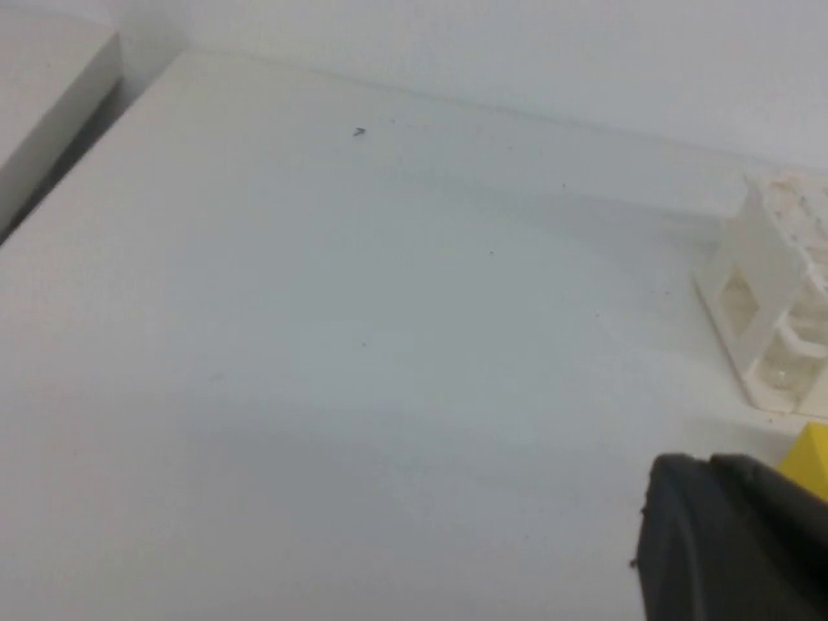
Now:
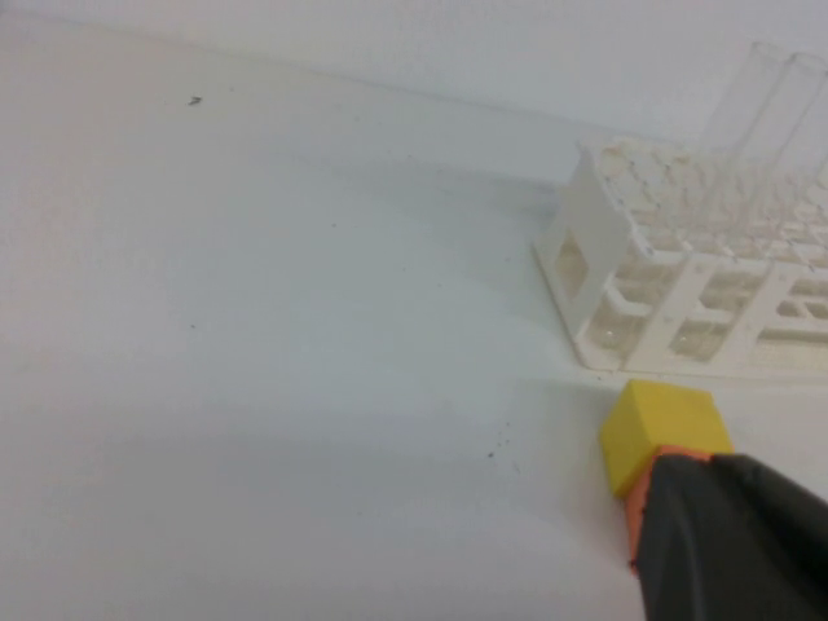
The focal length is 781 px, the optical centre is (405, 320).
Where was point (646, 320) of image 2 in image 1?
[822, 361]
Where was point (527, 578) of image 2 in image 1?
hidden
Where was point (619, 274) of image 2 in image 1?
[792, 313]
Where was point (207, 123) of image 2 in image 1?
[369, 155]
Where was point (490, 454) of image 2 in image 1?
hidden
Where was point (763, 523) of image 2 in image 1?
on the gripper
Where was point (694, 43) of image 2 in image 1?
out of view
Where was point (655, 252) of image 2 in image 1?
out of view
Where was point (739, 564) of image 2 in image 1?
on the gripper
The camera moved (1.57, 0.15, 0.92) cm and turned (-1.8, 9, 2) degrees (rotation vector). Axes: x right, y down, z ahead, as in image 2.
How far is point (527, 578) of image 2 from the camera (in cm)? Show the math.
Same point in image 1: hidden, so can't triangulate
Depth: about 26.0 cm
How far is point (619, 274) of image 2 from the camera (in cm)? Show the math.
Same point in image 1: (792, 313)
Lens distortion: small
Without the rotation = (792, 313) rotated by (1.8, -9, -2) degrees = (649, 279)
Shift in x = 649 - 619 = 30 px
Pixels from centre = 649 - 405 = 244 px
Depth = (focal length * move right - pixels from centre * move ahead) / shift = (781 * 1.57 - 244 * 0.92) / 30 = (1226.17 - 224.48) / 30 = 1001.69 / 30 = 33.4 cm
